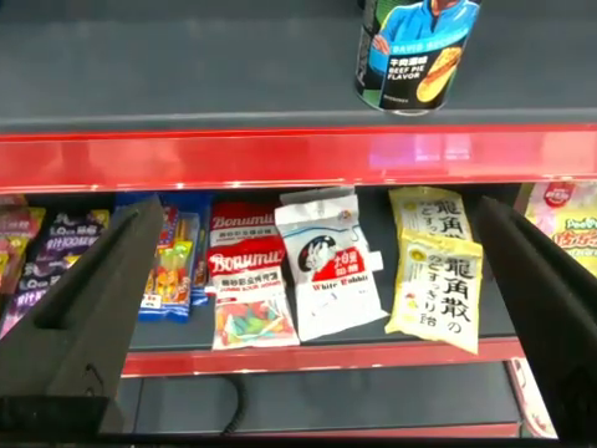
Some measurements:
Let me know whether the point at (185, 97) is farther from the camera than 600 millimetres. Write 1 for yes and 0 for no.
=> 0
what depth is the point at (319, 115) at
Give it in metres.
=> 0.282
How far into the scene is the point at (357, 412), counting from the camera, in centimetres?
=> 94.1
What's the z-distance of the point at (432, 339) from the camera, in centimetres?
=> 61.4
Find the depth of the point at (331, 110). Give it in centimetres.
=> 28.4
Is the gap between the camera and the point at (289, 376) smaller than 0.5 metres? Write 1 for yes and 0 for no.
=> 0
